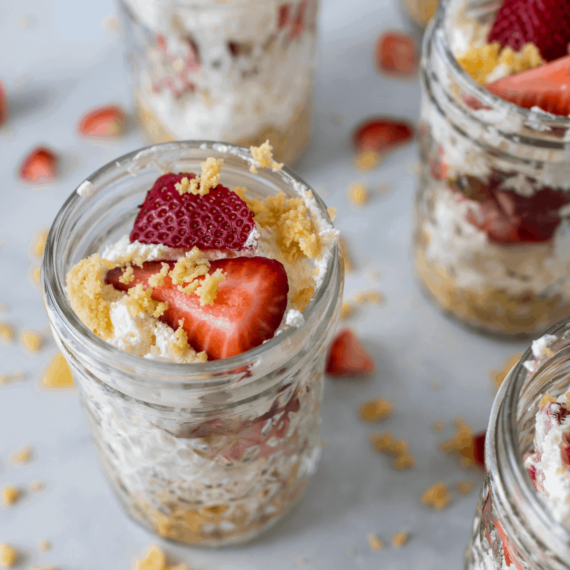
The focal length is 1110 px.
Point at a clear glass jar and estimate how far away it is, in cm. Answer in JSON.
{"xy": [202, 409], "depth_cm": 24.1}
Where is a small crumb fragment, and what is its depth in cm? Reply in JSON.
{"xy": [58, 374], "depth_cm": 33.4}
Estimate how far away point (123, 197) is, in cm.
27.3
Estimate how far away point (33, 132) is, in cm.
39.2
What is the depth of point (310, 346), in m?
0.246
